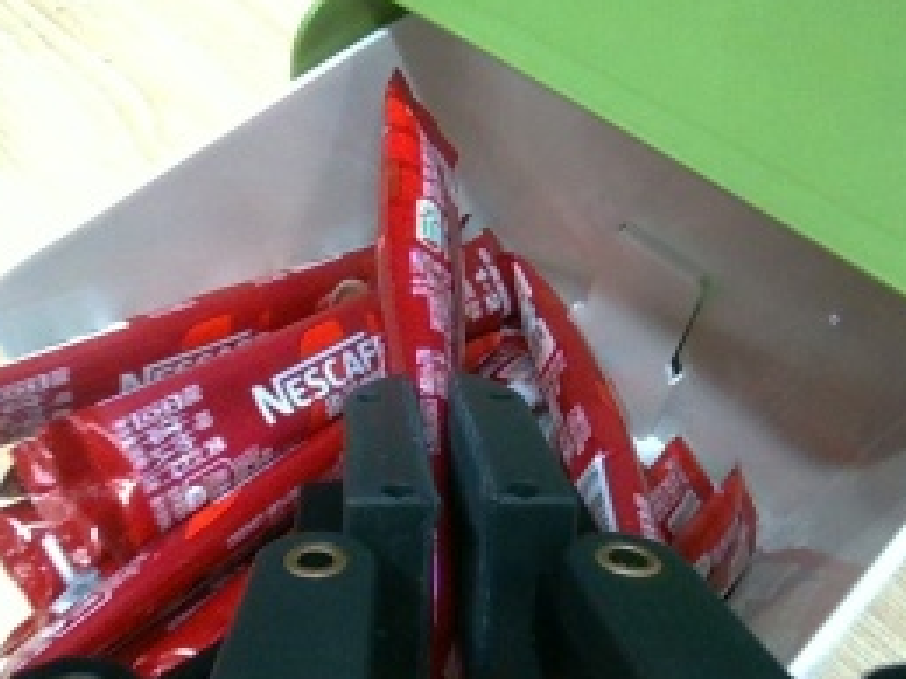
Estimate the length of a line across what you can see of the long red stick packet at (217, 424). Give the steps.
True size ≈ 2.3 cm
Opposite edges: (183, 373), (251, 475)
Apparent size = sqrt((251 - 183)^2 + (475 - 373)^2) = 123 px
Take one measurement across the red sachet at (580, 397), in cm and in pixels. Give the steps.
True size ≈ 1.2 cm
Opposite edges: (550, 408), (610, 388)
Apparent size = sqrt((610 - 550)^2 + (408 - 388)^2) = 63 px
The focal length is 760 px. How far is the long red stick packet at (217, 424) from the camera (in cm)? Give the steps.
Depth = focal length * true size / apparent size = 760 * 2.3 / 123 = 14.2 cm
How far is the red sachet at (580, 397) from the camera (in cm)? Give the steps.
Depth = focal length * true size / apparent size = 760 * 1.2 / 63 = 14.5 cm
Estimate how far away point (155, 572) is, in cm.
12.6
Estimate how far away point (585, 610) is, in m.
0.066
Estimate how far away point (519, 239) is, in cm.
20.9
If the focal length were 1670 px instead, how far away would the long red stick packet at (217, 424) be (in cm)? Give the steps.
Depth = focal length * true size / apparent size = 1670 * 2.3 / 123 = 31.2 cm
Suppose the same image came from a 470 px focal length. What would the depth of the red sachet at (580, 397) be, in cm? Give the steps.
Depth = focal length * true size / apparent size = 470 * 1.2 / 63 = 9.0 cm
